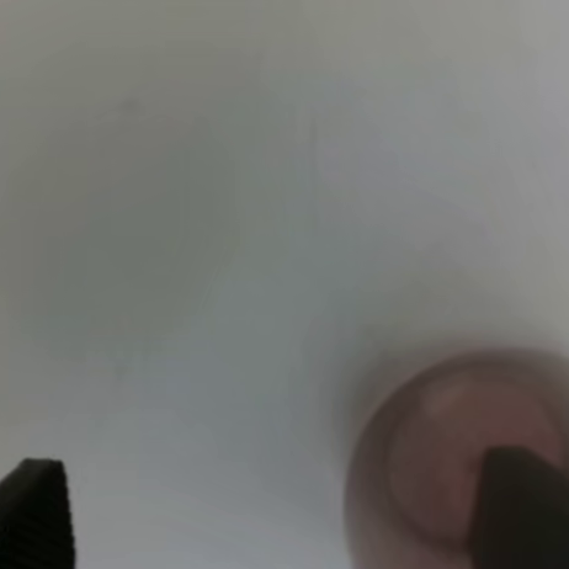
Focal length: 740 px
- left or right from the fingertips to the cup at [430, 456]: Right
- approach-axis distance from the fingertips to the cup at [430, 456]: 2.7 centimeters
